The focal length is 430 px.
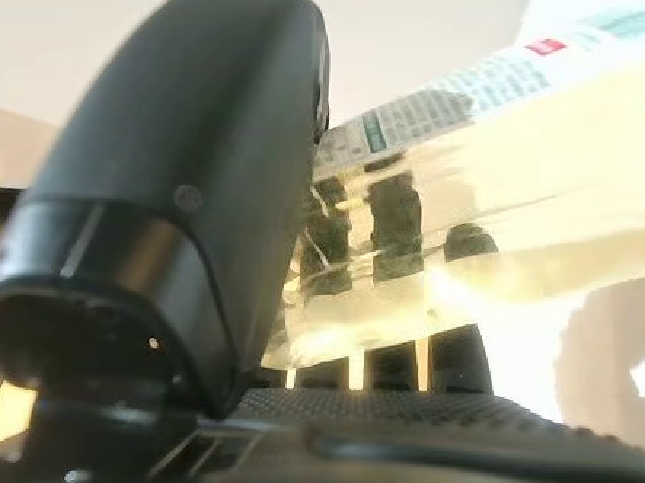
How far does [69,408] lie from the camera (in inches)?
2.17

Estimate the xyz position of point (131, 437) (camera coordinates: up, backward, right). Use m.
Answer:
(-0.024, -0.053, -0.024)

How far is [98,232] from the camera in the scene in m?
0.053

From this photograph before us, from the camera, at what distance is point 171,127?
6.1 cm

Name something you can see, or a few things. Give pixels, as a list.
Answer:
- bottle (558, 170)

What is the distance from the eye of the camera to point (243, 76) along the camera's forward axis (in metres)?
0.067

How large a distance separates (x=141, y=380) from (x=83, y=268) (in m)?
0.016

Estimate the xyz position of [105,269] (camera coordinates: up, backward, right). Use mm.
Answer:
(-3, -51, -25)

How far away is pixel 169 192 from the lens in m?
0.056

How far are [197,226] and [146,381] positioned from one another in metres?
0.021

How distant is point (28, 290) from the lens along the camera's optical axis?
0.052 m

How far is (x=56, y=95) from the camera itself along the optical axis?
1.434 feet

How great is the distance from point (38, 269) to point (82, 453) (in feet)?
0.076

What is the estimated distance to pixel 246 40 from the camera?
0.070 meters
